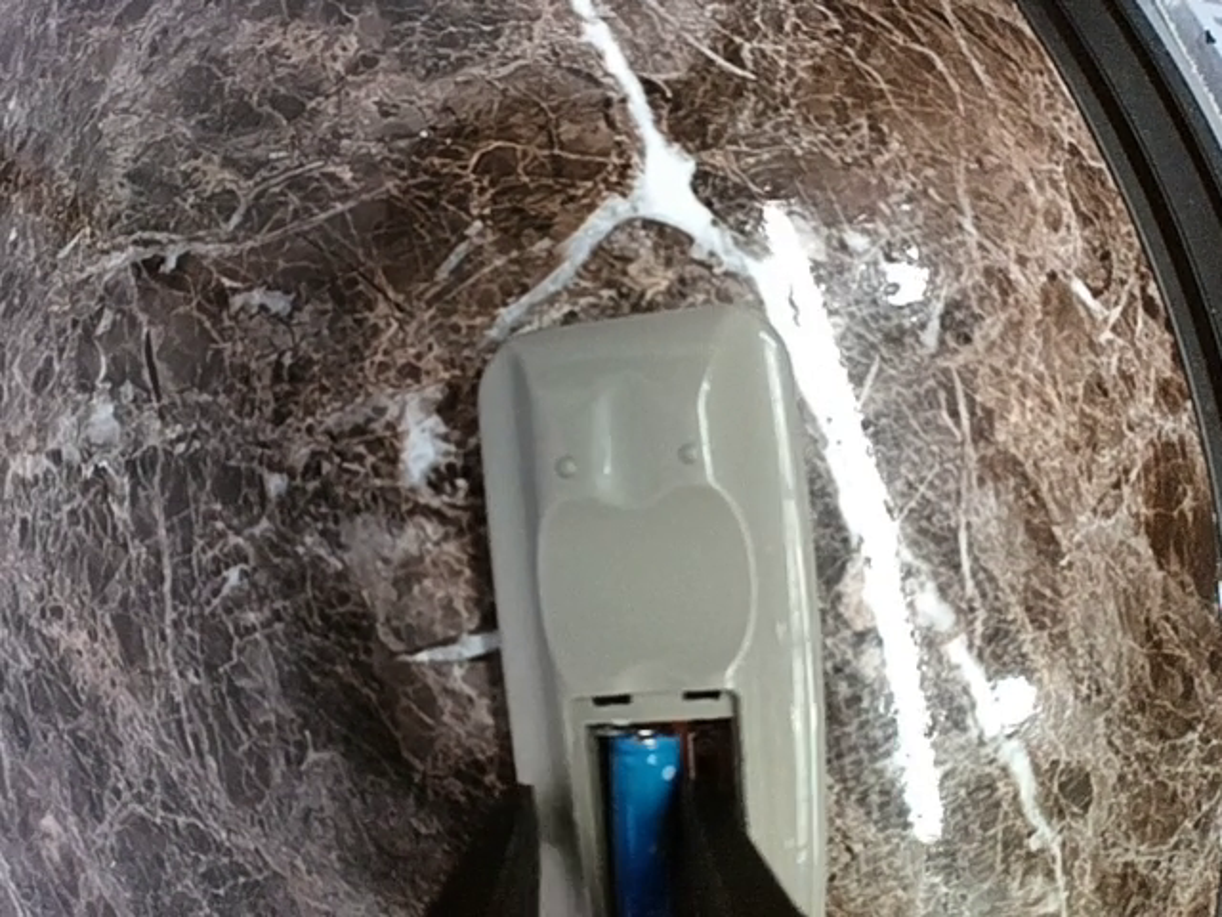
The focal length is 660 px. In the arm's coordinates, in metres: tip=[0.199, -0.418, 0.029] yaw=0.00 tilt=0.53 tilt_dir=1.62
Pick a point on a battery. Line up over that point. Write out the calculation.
Battery: pixel (642, 759)
Where the gripper would land: (610, 808)
Error right in the picture ≈ 0.005 m
Error up in the picture ≈ 0.010 m
Picture right, in the arm's axes = (cos(yaw), sin(yaw)) = (cos(0.00), sin(0.00)) = (1.000, 0.000)
Picture up, in the arm's axes = (-sin(yaw), cos(yaw)) = (0.000, 1.000)
Move = error right × picture right + error up × picture up = 0.005 × (1.000, 0.000) + 0.010 × (0.000, 1.000) = (0.005, 0.010) m
New position = tip + move = (0.199, -0.418) + (0.005, 0.010) = (0.204, -0.408) m
Length of the move = √(0.005² + 0.010²) = 0.011 m
Lined up before the move (within 0.02 m)? 0.011 < 0.02, so yes
